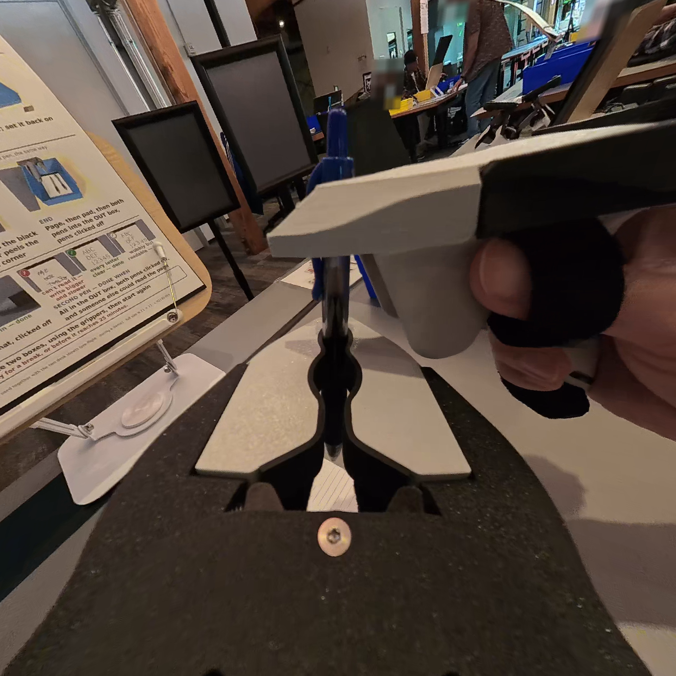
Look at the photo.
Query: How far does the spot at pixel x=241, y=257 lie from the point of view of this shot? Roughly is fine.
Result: around 3.16m
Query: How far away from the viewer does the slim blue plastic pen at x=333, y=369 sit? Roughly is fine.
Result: around 0.11m
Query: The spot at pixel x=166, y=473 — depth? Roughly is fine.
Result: around 0.06m
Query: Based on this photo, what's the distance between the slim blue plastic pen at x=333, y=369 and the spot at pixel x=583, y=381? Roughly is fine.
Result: around 0.10m
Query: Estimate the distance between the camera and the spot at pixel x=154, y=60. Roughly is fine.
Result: around 2.12m
